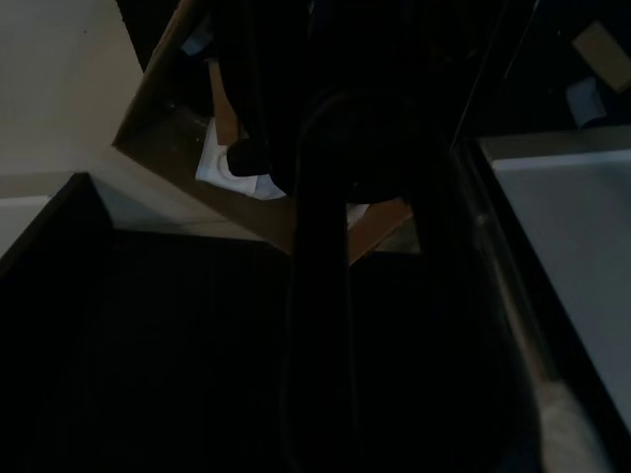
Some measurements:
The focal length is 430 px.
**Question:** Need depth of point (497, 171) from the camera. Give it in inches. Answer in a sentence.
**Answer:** Point (497, 171) sits 32.1 in from the camera.

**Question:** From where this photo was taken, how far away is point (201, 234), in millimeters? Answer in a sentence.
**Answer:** The depth of point (201, 234) is 1000 mm.

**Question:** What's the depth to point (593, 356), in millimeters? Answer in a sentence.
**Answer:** Looking through the camera, point (593, 356) is about 530 mm away.

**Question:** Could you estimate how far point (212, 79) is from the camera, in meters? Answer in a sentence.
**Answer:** Point (212, 79) sits 0.702 m from the camera.

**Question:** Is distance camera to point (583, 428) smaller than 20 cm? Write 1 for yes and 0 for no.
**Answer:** 0

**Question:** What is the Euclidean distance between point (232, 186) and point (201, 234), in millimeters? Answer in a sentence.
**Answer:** In the real scene, point (232, 186) and point (201, 234) are separated by 290 mm, point to point.

